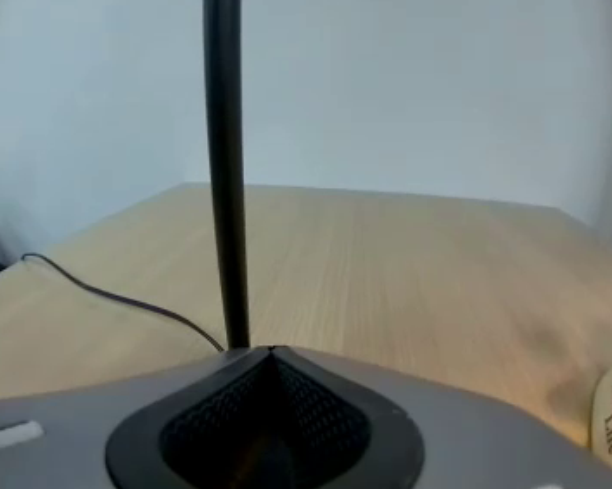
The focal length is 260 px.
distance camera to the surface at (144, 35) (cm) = 48
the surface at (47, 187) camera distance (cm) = 78
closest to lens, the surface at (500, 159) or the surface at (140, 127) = surface at (500, 159)
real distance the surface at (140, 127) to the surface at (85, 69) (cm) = 31
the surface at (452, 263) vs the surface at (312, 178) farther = surface at (312, 178)
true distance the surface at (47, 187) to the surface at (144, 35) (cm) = 82
